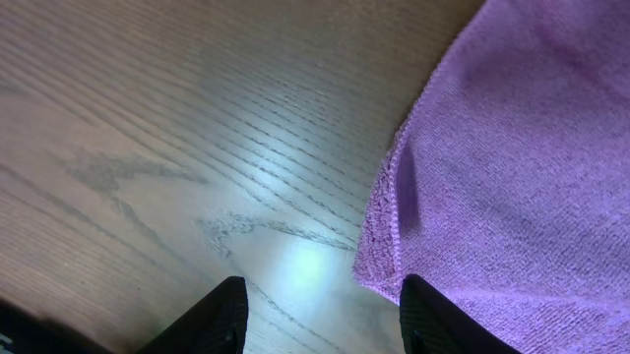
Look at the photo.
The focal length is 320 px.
pixel column 397, row 73 distance to camera:
16 cm
measured depth of pixel column 168, row 245:
22 cm
pixel column 36, row 34 / pixel column 70, row 234 distance:
14 cm
distant one of pixel column 348, row 78, pixel column 70, row 234:
pixel column 70, row 234
deeper object, pixel column 36, row 34 vs pixel column 456, row 65:
pixel column 36, row 34
pixel column 298, row 46 range from camera:
17 cm
